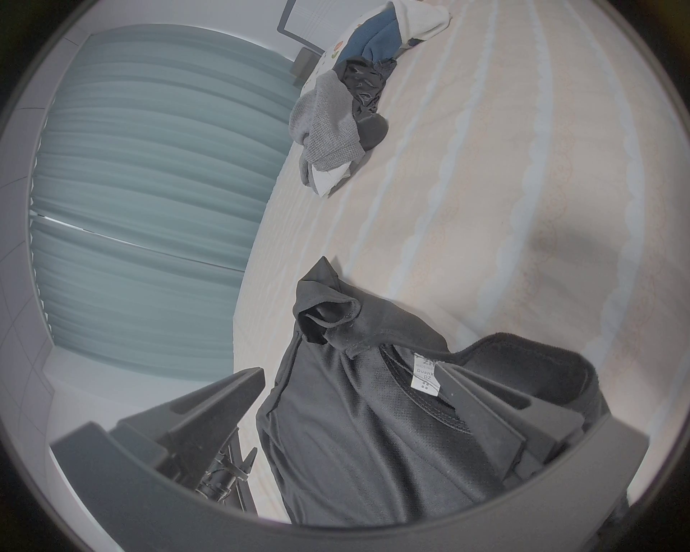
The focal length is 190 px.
**Question:** Along the viewing direction, how far away is the point at (262, 259) (centimeters)?
**Answer:** 70.1 cm

**Question:** Can you tell me which is farther away, the point at (388, 174) or the point at (504, 301)?
**Answer:** the point at (388, 174)

**Question:** Can you tell me whether the point at (414, 170) or the point at (442, 174) is closer to the camera?
**Answer:** the point at (442, 174)

**Question:** From the viewpoint of this shot, is the point at (497, 180) under 8.3 cm away?
**Answer:** no

**Question:** Can you tell how far the point at (324, 434) is from the camera (centimeters)?
**Answer:** 18.4 cm

